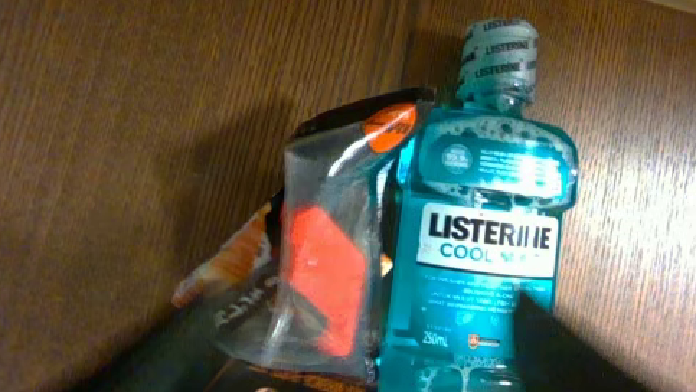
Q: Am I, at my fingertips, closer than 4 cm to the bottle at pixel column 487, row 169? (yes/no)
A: no
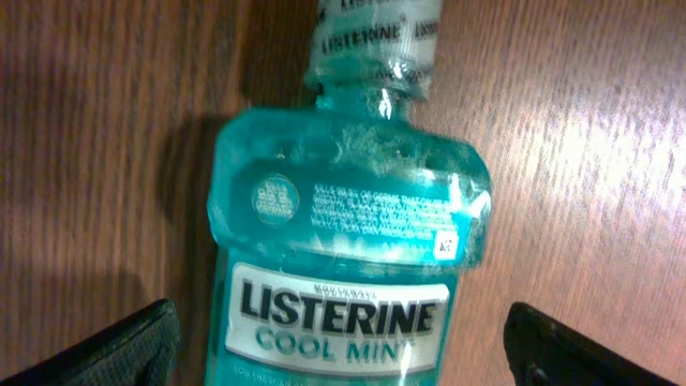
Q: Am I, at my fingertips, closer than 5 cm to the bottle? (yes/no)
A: yes
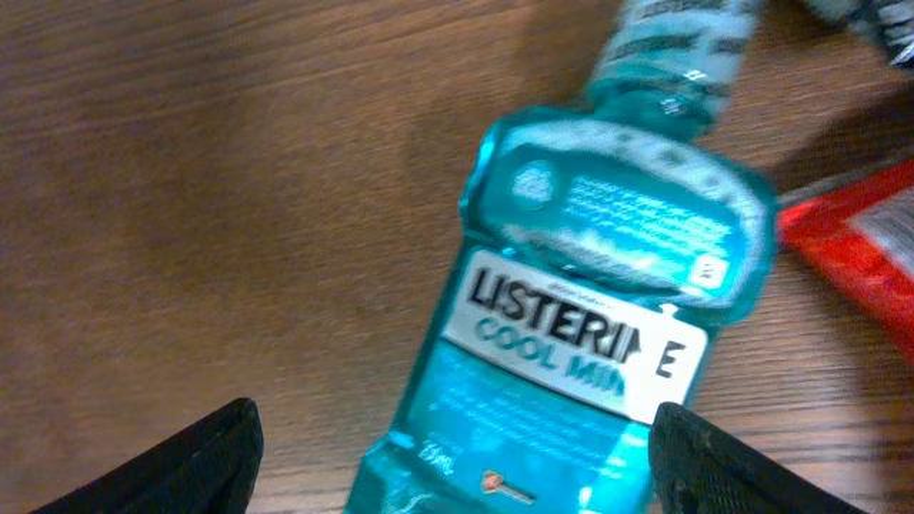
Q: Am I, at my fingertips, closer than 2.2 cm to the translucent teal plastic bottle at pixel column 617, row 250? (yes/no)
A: no
